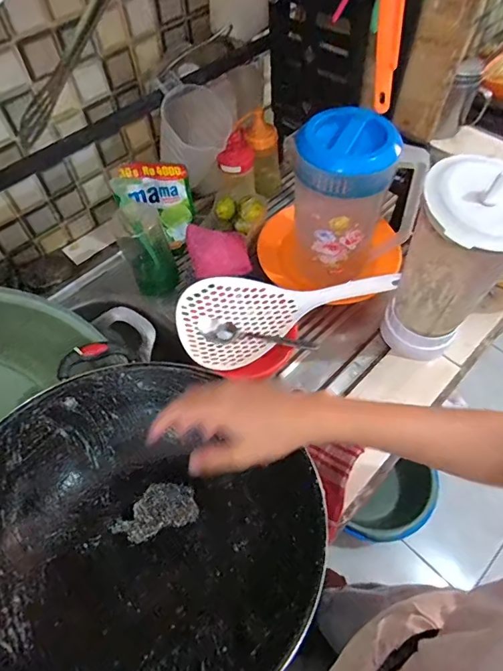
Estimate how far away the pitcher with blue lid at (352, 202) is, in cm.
61.7
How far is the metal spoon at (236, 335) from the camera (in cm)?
57.9
